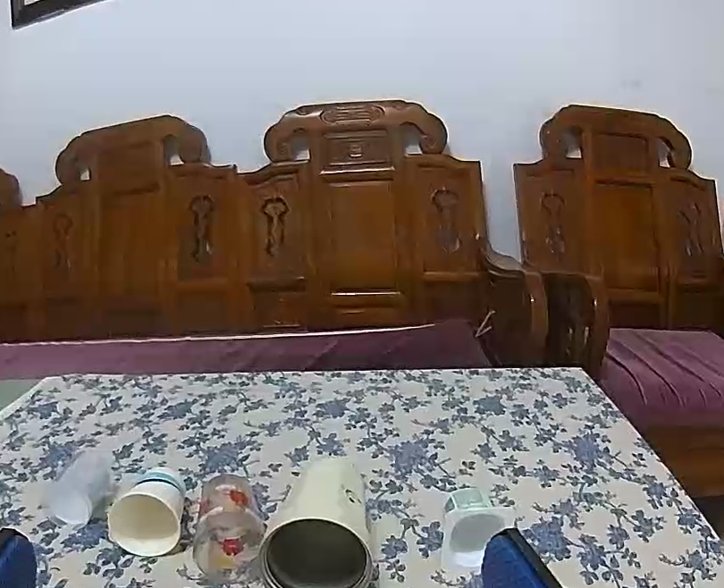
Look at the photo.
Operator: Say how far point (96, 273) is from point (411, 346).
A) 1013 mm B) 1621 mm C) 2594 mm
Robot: A
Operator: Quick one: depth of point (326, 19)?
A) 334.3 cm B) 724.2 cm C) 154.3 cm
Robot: C
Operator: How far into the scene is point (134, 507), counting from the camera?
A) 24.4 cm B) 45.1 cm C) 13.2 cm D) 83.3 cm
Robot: B
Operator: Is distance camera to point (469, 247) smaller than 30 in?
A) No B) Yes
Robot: A
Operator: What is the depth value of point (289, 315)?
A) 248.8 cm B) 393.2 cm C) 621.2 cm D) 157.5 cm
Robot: D
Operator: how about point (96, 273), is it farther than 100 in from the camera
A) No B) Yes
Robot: A
